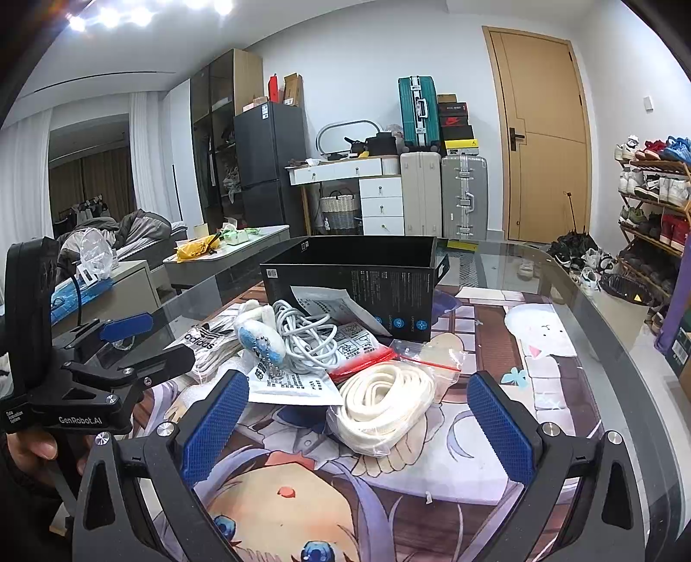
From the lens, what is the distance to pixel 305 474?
0.131 metres

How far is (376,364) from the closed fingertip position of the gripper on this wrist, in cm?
7.1

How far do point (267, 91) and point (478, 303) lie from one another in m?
3.123

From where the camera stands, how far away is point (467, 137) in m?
1.586

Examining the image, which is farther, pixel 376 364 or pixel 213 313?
pixel 213 313

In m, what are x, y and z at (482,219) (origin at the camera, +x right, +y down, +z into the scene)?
(0.899, -0.580, 1.715)

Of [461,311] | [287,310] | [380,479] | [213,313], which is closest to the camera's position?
[380,479]

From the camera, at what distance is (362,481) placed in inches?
4.94

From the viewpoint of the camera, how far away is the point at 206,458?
6.2cm

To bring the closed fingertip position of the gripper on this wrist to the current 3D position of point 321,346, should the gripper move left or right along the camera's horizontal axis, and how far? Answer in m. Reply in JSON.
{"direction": "left", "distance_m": 0.027}

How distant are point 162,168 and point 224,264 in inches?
112.49

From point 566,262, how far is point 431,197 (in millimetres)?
1093

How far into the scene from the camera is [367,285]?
233mm

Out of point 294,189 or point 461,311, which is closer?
point 461,311

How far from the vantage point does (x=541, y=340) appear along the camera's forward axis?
8.68 inches

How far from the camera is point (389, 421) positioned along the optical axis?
5.53 inches

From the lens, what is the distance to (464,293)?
32.6 cm

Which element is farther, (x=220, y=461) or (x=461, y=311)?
(x=461, y=311)

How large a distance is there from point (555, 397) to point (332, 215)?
2.253 m

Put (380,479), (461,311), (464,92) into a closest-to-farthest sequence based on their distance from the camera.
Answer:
(380,479) → (461,311) → (464,92)

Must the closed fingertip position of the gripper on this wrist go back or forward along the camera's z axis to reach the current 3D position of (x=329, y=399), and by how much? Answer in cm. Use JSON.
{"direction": "forward", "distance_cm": 2.4}

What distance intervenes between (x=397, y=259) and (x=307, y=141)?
2.548 metres

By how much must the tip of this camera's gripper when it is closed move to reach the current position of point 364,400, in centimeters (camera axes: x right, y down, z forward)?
(0.2, 2.8, 3.2)

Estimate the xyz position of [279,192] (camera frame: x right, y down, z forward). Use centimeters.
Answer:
(-70.4, -95.1, 215.4)

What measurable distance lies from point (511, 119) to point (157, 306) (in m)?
2.689

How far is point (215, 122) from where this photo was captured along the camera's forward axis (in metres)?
2.082

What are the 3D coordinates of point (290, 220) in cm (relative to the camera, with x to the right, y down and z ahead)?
(-62.9, -72.6, 231.6)
